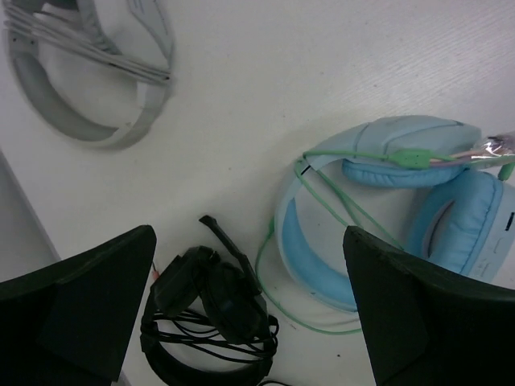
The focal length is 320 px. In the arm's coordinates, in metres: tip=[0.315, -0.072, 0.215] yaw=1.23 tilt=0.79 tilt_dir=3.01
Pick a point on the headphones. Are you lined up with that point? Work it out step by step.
Headphones: pixel (472, 203)
Spot straight below the gripper: (288, 196)
Gap right in the picture ~ 0.145 m
Gap up in the picture ~ 0.001 m
Picture right, in the arm's axes = (cos(yaw), sin(yaw)) = (cos(1.23), sin(1.23)) = (0.334, 0.942)
Picture up, in the arm's axes = (-sin(yaw), cos(yaw)) = (-0.942, 0.334)
Move = gap right * picture right + gap up * picture up = 0.145 * (0.334, 0.942) + 0.001 * (-0.942, 0.334) = (0.047, 0.137) m
Goal = tip + move = (0.315, -0.072) + (0.047, 0.137) = (0.362, 0.065) m
Distance to move = sqrt(0.047**2 + 0.137**2) = 0.145 m
Lined up (within 0.02 m)? 0.145 >= 0.02, so no
